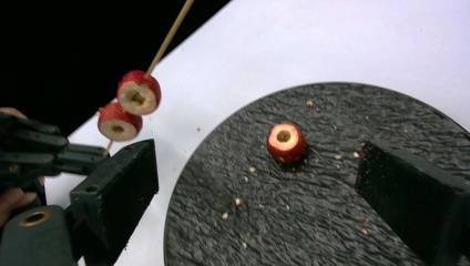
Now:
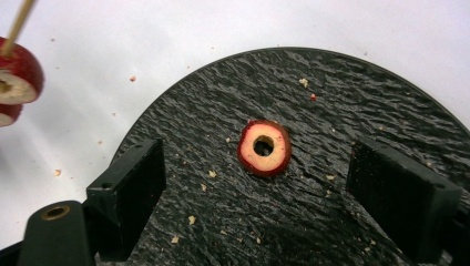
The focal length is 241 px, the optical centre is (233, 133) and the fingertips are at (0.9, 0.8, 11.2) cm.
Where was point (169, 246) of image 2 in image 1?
[221, 219]
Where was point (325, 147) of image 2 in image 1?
[333, 146]
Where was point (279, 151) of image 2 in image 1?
[294, 137]
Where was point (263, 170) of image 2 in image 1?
[283, 150]
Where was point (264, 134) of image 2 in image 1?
[284, 129]
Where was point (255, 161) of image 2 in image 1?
[278, 145]
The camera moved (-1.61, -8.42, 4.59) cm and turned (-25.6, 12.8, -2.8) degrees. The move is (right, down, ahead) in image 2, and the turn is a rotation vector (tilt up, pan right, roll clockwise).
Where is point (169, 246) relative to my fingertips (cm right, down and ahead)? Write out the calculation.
Match in image 1: (221, 219)
Lens distortion: small
With the camera's turn undone = (221, 219) rotated by (25.6, -12.8, 2.8) degrees = (165, 106)
Disparity in y = 106 − 246 = -140 px
Pixels from centre = 106 − 133 = -27 px
Depth = (focal length × move down − pixels from centre × move ahead) / disparity = (241 × (-8.42) − (-27) × 4.59) / (-140) = (-2029.22 − (-123.93)) / (-140) = -1905.29 / (-140) = 13.6 cm
Right of the camera = (x − centre x) × depth / focal length = (169 − 233) × 13.6 / 241 = -3.6 cm
Down from the camera = (y − centre y) × depth / focal length = (246 − 133) × 13.6 / 241 = 6.4 cm
From the fingertips = (right, down, depth) − fingertips = (-3.6, 6.4, 13.6) − (0.9, 0.8, 11.2) = (-4.5, 5.6, 2.4) cm
If I closed now, would that point be between the fingertips? no
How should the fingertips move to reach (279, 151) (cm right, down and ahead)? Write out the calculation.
Match in image 1: (294, 137)
Lens distortion: small
With the camera's turn undone = (294, 137) rotated by (25.6, -12.8, 2.8) degrees = (244, 26)
Disparity in y = 26 − 151 = -125 px
Pixels from centre = 26 − 133 = -107 px
Depth = (focal length × move down − pixels from centre × move ahead) / disparity = (241 × (-8.42) − (-107) × 4.59) / (-125) = (-2029.22 − (-491.13)) / (-125) = -1538.09 / (-125) = 12.3 cm
Right of the camera = (x − centre x) × depth / focal length = (279 − 233) × 12.3 / 241 = 2.3 cm
Down from the camera = (y − centre y) × depth / focal length = (151 − 133) × 12.3 / 241 = 0.9 cm
From the fingertips = (right, down, depth) − fingertips = (2.3, 0.9, 12.3) − (0.9, 0.8, 11.2) = (1.4, 0.1, 1.1) cm
If I closed now, would that point be between the fingertips? maybe
